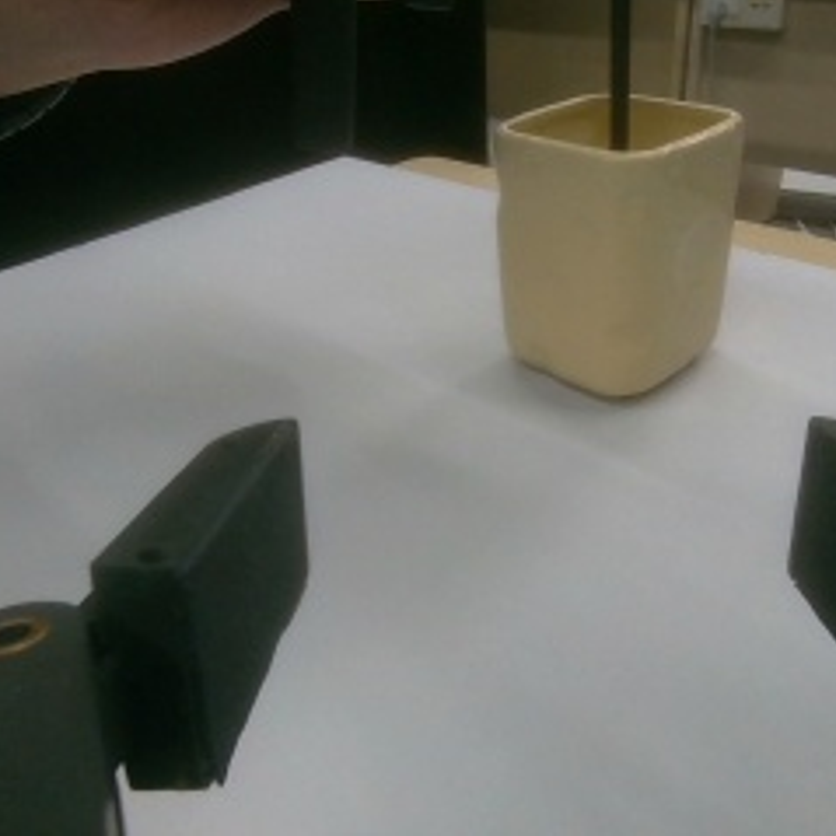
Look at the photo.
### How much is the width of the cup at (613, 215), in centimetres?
9.7 cm

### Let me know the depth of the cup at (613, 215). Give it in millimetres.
284 mm

